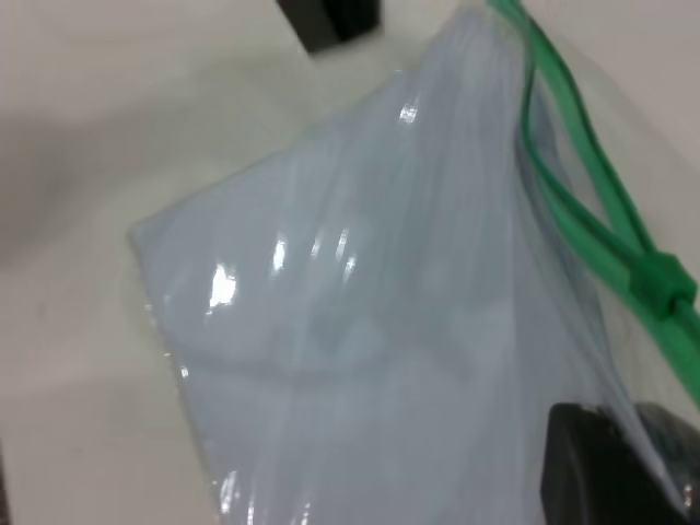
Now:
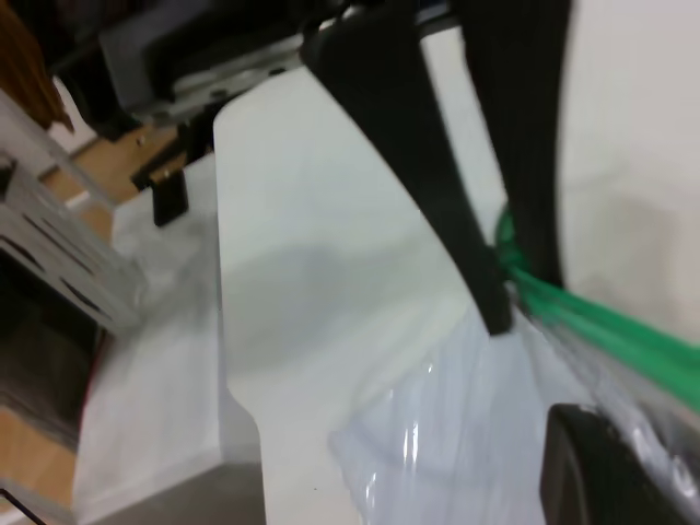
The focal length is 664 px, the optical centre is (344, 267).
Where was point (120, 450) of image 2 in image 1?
out of view
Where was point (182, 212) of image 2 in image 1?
out of view
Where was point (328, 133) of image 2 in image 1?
out of view
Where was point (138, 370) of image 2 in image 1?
out of view
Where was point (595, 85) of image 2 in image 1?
out of view
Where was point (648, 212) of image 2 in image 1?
[489, 128]
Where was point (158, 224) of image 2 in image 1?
out of view
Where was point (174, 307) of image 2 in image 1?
out of view
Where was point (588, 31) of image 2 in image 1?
out of view
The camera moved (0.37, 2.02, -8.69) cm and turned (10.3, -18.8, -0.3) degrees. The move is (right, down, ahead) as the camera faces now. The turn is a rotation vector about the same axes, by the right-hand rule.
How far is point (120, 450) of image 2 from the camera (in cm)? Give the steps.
In image 1: out of view, so can't triangulate
Depth ≈ 102.1 cm
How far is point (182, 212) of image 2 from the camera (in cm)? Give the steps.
In image 1: out of view, so can't triangulate
Depth ≈ 136.2 cm
